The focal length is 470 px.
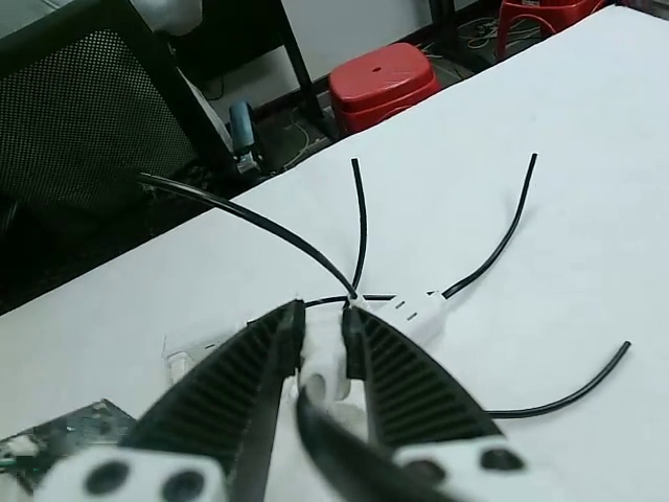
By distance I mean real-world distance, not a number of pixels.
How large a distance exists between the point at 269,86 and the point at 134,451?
1542 mm

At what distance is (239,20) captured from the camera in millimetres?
1189

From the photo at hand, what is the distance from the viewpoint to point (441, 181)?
0.406 metres

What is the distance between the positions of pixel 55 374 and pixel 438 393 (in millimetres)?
364

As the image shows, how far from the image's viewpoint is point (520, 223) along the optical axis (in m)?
0.349

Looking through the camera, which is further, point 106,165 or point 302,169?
point 106,165

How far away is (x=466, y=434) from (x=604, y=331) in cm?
22.7

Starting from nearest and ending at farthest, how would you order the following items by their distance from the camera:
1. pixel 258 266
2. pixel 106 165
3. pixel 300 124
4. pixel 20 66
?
pixel 258 266
pixel 20 66
pixel 106 165
pixel 300 124

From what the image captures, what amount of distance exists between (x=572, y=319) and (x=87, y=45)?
581mm

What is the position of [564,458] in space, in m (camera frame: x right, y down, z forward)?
(0.107, 0.101, 0.231)

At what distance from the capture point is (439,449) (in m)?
0.077

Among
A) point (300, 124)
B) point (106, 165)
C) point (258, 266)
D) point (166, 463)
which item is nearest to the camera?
point (166, 463)

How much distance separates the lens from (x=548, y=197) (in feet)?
1.179

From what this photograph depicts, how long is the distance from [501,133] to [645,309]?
0.705ft

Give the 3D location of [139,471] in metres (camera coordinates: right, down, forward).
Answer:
(-0.031, 0.033, 0.071)

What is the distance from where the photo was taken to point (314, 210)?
0.415 m

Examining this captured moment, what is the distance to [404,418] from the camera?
8.8 centimetres

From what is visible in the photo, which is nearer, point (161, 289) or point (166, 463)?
point (166, 463)

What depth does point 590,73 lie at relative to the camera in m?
0.461

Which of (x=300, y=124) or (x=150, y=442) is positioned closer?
(x=150, y=442)

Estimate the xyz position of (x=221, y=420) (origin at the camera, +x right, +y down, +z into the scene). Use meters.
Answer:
(-0.023, 0.031, 0.087)

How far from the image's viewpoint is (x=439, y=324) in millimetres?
302

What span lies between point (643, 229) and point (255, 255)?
0.933 ft
